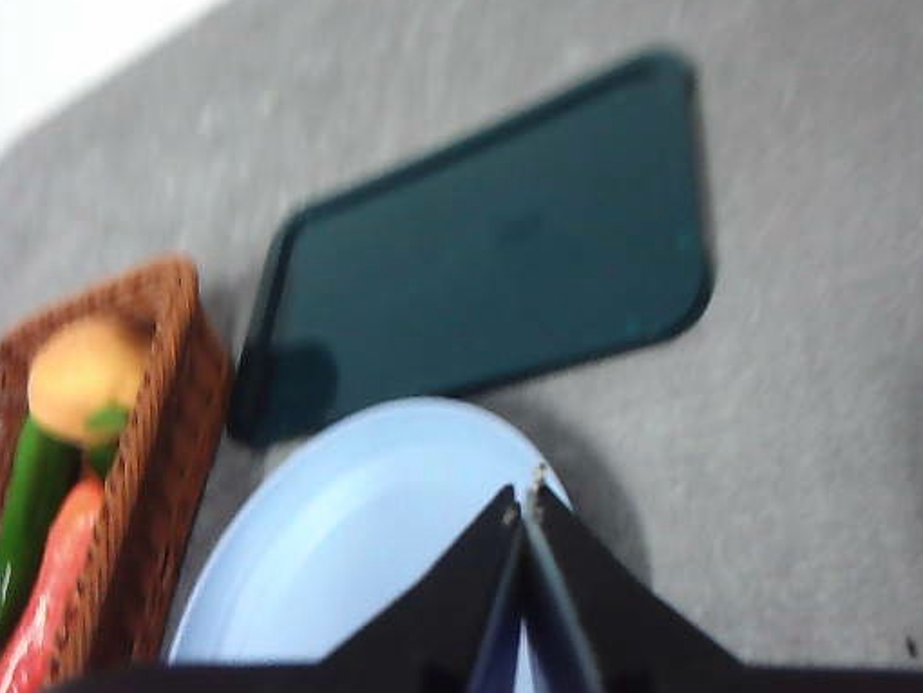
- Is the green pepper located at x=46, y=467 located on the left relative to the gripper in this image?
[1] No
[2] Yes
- 2
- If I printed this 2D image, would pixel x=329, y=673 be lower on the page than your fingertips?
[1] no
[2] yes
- 2
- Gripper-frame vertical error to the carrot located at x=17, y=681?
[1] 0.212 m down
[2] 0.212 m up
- 1
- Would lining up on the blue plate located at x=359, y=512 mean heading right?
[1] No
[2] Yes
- 1
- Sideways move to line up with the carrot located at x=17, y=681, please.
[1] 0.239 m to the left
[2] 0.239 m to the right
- 1
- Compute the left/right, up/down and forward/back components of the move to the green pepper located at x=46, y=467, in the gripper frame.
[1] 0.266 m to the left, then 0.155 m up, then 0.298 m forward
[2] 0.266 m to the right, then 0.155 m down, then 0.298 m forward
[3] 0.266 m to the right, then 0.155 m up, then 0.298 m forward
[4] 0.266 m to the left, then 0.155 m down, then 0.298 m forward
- 4
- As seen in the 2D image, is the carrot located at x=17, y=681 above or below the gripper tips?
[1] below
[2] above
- 1
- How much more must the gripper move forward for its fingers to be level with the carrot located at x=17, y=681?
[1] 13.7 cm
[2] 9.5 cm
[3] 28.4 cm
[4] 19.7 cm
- 4
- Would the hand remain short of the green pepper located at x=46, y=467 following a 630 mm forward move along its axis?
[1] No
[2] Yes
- 1
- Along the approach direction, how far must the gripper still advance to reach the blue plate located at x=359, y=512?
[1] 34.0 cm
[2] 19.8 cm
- 2
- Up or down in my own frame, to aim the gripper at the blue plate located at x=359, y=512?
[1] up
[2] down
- 2
